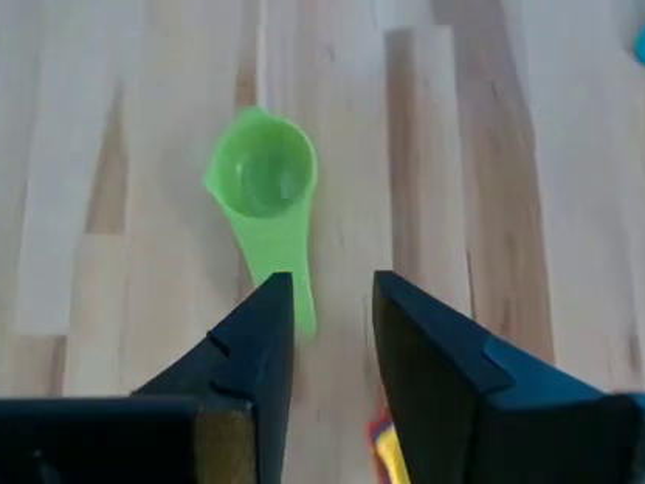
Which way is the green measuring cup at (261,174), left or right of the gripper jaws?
With the gripper as reference, the green measuring cup at (261,174) sits to the left.
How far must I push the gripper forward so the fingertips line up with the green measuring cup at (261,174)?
In the gripper's forward direction, the gap from the tips to the green measuring cup at (261,174) measures 0.219 m.
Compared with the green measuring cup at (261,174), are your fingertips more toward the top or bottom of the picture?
The fingertips are closer to the bottom edge than the green measuring cup at (261,174).
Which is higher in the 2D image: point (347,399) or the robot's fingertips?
In the 2D image, the robot's fingertips appear higher than point (347,399).
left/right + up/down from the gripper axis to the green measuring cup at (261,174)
The sideways and vertical offset from the gripper's axis to the green measuring cup at (261,174) is 0.030 m to the left and 0.040 m down.
